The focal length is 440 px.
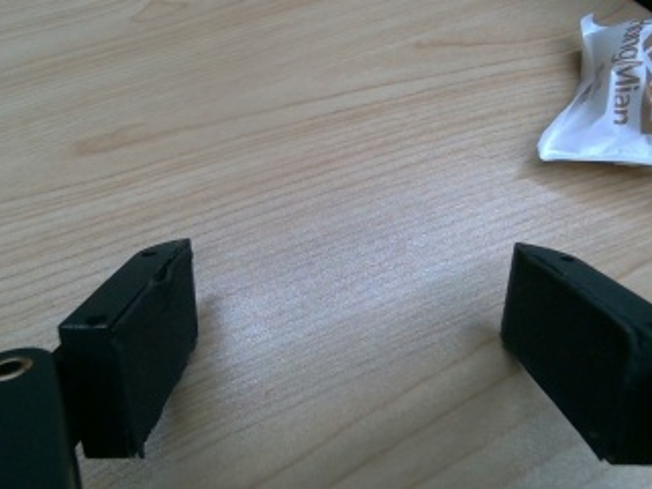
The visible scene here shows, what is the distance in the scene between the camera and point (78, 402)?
0.061m

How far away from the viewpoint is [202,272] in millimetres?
110

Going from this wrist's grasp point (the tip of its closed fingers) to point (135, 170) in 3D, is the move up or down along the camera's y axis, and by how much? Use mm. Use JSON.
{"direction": "up", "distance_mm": 28}

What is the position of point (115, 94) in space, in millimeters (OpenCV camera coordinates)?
(-68, -49, 139)

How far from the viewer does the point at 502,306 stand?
0.109m

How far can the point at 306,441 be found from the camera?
92 millimetres

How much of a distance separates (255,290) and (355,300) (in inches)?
0.97

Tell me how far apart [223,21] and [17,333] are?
0.408 feet

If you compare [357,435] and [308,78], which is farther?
[308,78]

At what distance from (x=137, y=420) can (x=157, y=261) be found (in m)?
0.027

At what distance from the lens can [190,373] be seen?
9.8 centimetres

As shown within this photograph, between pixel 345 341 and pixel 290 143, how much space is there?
6.2 centimetres

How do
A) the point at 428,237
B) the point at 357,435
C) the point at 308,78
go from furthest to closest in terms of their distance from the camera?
the point at 308,78
the point at 428,237
the point at 357,435

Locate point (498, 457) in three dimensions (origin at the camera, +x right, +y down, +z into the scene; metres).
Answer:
(0.035, 0.044, 0.093)

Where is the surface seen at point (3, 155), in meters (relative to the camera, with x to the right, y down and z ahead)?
(-0.096, -0.026, 0.125)

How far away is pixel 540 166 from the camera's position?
13.3 centimetres

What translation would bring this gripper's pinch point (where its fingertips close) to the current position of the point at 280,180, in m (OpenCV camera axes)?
(-0.018, -0.025, 0.012)

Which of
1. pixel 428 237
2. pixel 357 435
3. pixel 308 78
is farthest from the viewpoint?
pixel 308 78

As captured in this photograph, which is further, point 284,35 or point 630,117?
point 284,35

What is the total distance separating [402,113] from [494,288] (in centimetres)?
6.2

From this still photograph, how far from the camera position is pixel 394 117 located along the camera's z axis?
0.140m

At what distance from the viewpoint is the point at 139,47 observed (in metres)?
0.151

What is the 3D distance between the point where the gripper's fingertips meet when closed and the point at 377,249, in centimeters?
1.0

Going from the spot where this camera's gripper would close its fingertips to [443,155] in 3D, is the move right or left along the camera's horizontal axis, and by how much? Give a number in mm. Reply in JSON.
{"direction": "right", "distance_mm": 30}

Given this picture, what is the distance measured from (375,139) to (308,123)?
2.1 centimetres

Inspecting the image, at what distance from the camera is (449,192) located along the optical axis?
0.126 meters

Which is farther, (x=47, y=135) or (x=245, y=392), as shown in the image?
(x=47, y=135)
